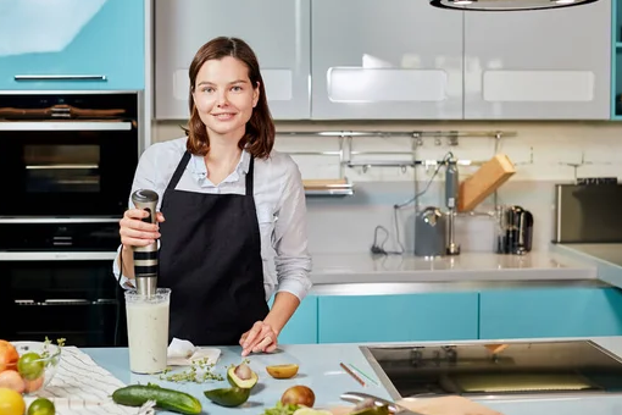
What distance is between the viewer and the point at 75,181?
3906 mm

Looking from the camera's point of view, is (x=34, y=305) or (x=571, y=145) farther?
(x=571, y=145)

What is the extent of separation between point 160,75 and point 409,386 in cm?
229

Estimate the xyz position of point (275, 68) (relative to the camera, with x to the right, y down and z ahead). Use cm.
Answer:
(-15, -57, 412)

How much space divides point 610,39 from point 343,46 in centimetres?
115

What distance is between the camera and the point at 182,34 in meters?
4.06

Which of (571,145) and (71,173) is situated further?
(571,145)

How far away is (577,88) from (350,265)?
122 centimetres

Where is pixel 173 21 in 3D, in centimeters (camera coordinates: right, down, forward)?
(-55, -75, 406)

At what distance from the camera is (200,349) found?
7.71ft

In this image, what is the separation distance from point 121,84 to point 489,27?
5.04 ft

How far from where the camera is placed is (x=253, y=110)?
2.67 meters

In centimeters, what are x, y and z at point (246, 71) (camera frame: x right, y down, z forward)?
(-16, -34, 254)

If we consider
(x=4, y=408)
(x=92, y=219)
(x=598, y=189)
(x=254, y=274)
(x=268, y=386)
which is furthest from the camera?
(x=598, y=189)

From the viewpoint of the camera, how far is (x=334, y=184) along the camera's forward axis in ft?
14.2

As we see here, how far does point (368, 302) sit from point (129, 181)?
1.04m

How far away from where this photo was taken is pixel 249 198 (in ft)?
8.71

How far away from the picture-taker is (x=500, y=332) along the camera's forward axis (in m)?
4.01

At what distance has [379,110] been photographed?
418cm

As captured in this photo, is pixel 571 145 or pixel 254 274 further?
pixel 571 145

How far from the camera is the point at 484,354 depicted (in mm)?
2444

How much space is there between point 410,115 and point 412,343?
1.86 metres

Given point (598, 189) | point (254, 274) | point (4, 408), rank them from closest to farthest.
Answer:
point (4, 408), point (254, 274), point (598, 189)
